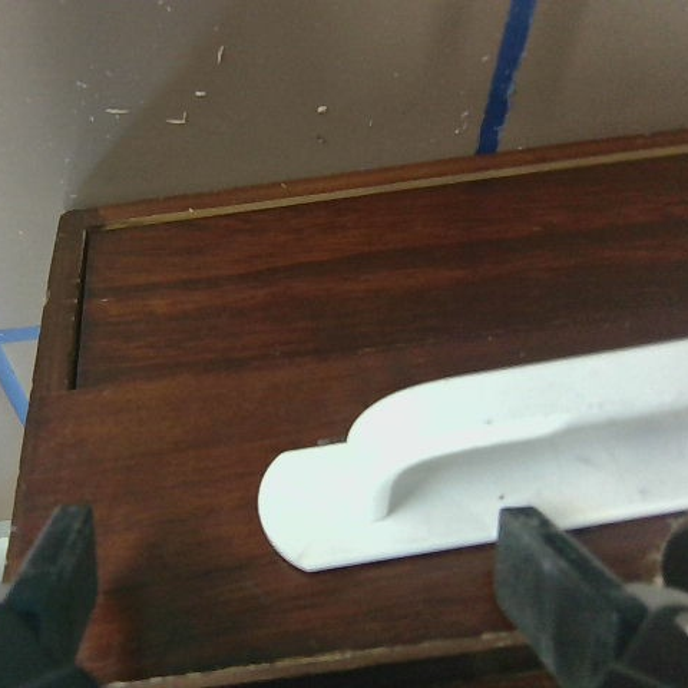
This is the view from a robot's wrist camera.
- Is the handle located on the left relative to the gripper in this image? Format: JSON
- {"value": false}
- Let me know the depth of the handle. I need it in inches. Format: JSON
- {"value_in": 6.1}
